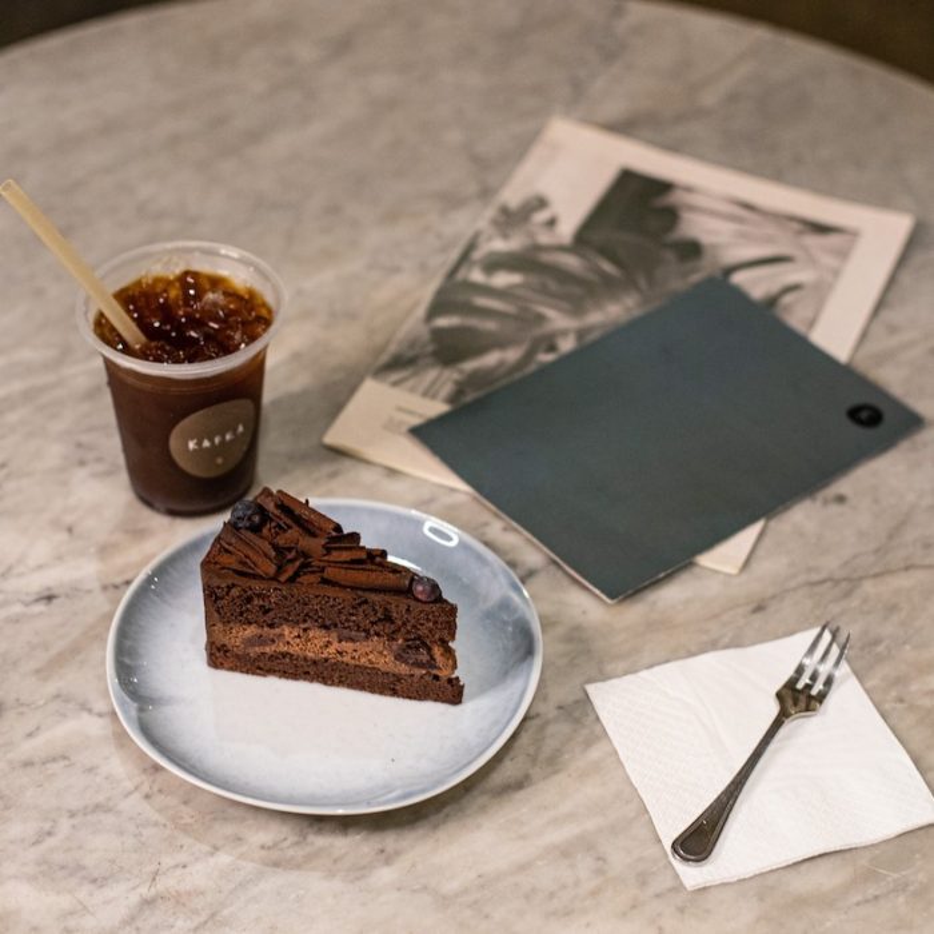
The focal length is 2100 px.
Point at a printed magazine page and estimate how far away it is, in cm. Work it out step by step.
Pixel: (611, 275)
Opposite edges: (327, 431), (907, 215)
Size in the image = sqrt((907 - 327)**2 + (431 - 215)**2) = 619 px
Actual size ~ 32.7 cm
Depth = focal length * actual size / size in the image = 2100 * 32.7 / 619 = 110.9 cm
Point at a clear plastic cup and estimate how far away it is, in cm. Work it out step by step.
Pixel: (188, 398)
Opposite edges: (186, 240), (191, 513)
Size in the image = sqrt((191 - 186)**2 + (513 - 240)**2) = 273 px
Actual size ~ 11.8 cm
Depth = focal length * actual size / size in the image = 2100 * 11.8 / 273 = 90.8 cm
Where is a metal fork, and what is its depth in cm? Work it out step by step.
Pixel: (789, 706)
Opposite edges: (685, 861), (847, 634)
Size in the image = sqrt((847 - 685)**2 + (861 - 634)**2) = 279 px
Actual size ~ 11.4 cm
Depth = focal length * actual size / size in the image = 2100 * 11.4 / 279 = 85.8 cm
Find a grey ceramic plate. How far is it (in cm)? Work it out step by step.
Pixel: (323, 719)
Opposite edges: (115, 703), (539, 663)
Size in the image = sqrt((539 - 115)**2 + (703 - 663)**2) = 426 px
Actual size ~ 17.2 cm
Depth = focal length * actual size / size in the image = 2100 * 17.2 / 426 = 84.8 cm
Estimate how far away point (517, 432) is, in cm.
98.7
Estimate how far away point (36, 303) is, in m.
1.04
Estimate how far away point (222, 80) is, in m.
1.21
